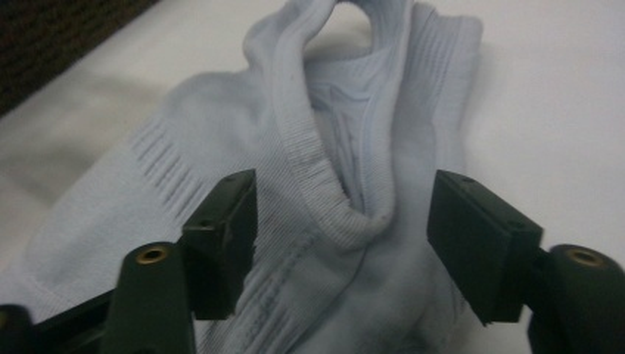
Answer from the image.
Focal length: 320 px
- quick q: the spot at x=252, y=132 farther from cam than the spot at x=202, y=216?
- yep
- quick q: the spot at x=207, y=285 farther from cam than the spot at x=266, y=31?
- nope
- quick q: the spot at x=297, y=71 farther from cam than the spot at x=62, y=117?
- nope
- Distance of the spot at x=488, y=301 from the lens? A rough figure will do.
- 7 centimeters
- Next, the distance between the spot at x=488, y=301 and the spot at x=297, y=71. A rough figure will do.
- 11 centimeters
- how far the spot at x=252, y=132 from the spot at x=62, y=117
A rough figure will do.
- 24 centimeters
